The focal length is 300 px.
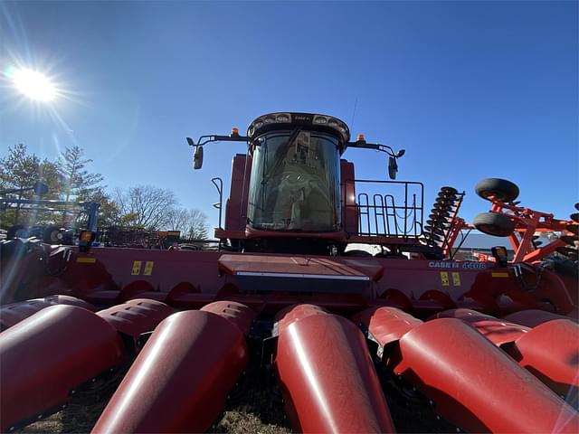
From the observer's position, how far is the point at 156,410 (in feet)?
4.19

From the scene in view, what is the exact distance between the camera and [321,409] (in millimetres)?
1333

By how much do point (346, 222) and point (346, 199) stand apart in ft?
1.85

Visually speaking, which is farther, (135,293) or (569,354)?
(135,293)

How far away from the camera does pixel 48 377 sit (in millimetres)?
1559

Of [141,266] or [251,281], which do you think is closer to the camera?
[251,281]

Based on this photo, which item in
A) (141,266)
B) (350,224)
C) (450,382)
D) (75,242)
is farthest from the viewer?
(75,242)

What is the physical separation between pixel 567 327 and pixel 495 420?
115cm

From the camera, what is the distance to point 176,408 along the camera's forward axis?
1323 millimetres

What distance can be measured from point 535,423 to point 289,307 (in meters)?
1.79

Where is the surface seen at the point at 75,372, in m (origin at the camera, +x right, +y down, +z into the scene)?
(-1.19, 0.86, 1.69)

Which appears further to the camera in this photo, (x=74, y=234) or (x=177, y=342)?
(x=74, y=234)

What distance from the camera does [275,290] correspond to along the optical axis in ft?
10.4

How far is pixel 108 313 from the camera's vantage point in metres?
2.25

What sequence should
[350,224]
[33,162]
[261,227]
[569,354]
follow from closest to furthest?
[569,354]
[261,227]
[350,224]
[33,162]

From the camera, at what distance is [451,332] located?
175 cm

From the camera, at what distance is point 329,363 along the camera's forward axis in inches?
60.2

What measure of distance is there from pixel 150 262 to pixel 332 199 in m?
2.73

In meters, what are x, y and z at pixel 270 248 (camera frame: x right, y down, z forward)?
(-0.29, 0.47, 4.62)

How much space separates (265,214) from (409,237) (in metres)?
2.37

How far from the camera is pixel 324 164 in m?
4.87

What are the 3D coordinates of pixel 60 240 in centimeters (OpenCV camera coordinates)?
(-662, 69, 880)

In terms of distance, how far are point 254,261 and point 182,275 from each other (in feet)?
3.25
